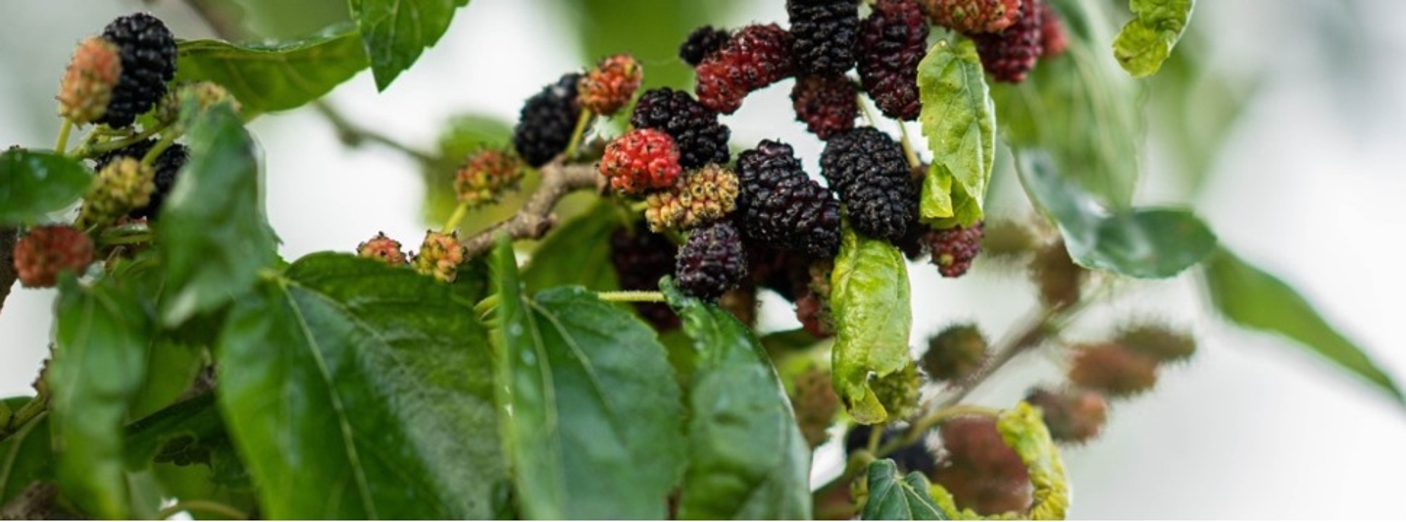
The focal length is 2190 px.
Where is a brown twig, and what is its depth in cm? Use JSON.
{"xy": [537, 208], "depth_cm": 41.2}
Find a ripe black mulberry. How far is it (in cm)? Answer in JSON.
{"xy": [786, 202], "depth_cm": 37.4}
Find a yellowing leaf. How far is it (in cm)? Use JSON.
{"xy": [868, 321], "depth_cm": 36.5}
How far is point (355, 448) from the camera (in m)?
0.330
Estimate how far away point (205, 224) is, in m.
0.306
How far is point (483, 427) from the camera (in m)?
0.335
